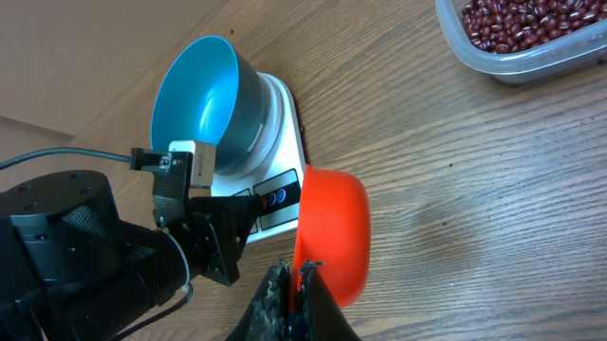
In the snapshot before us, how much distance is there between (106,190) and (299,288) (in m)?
0.170

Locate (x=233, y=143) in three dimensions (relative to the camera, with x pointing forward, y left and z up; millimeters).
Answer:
(321, 70, 26)

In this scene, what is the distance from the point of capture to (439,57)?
29.4 cm

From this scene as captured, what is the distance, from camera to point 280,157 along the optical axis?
1.181 feet

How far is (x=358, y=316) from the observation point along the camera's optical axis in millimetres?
290

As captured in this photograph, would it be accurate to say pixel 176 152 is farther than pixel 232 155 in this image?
No

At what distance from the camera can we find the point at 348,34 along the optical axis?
0.366 metres

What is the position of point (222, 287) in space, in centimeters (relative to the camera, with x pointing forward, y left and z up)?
(40.6, 10.4, -15.7)

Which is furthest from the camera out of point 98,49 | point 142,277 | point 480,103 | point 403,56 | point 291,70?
point 98,49

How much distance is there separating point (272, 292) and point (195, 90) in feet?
1.285

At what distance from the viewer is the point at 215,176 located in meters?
0.422

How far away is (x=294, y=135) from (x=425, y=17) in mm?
183

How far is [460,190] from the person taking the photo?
0.852ft

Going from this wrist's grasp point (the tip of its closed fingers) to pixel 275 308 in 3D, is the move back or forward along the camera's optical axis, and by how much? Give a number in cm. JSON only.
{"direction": "back", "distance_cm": 2.8}

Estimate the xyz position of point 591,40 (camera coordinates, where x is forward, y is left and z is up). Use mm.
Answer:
(173, -164, 73)

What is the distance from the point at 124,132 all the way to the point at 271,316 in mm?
752

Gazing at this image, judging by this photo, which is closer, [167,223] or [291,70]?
[167,223]

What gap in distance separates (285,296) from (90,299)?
196 millimetres

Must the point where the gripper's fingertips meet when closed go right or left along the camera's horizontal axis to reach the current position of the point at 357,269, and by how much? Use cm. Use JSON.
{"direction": "right", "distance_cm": 2.0}

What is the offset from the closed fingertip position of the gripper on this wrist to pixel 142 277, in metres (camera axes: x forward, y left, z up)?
(0.135, 0.119, -0.047)

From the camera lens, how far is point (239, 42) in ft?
1.625

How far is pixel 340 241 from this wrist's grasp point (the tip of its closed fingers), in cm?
2.0

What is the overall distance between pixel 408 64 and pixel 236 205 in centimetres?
22.7

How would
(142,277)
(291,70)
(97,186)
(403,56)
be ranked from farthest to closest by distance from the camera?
(291,70), (403,56), (142,277), (97,186)

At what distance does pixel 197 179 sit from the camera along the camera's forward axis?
0.271 m

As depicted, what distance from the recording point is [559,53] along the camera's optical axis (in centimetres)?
18.1
